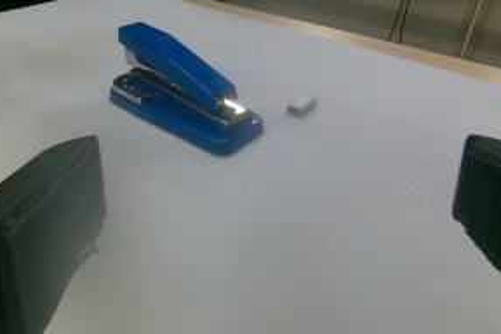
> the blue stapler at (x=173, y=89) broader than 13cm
No.
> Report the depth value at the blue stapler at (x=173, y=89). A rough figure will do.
~29cm.
